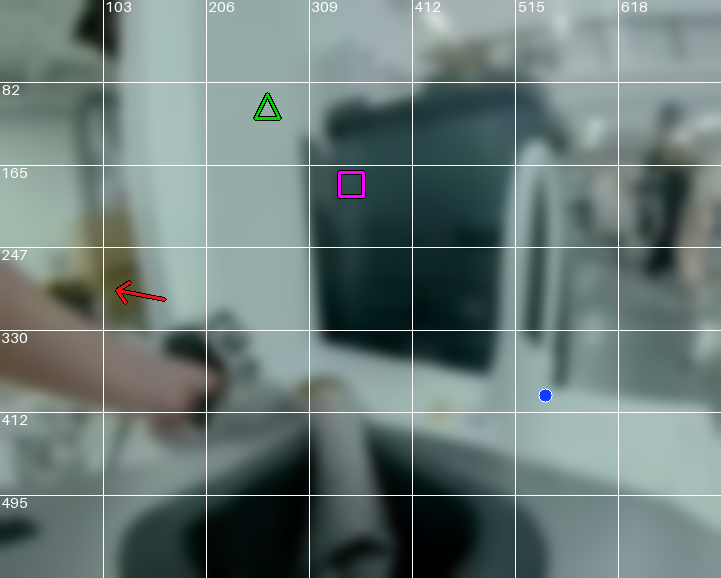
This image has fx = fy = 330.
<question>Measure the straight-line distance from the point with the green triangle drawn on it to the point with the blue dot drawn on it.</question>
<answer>That's roughly 26 inches.</answer>
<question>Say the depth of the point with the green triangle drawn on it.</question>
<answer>It's 22 inches away.</answer>
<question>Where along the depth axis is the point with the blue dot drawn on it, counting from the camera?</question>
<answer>Somewhere near 15 inches.</answer>
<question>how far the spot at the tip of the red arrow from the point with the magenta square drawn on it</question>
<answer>47 inches or so.</answer>
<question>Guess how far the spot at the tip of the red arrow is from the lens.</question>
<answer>The depth is 50 inches.</answer>
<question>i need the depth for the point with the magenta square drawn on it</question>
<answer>The point with the magenta square drawn on it sits about 31 inches away.</answer>
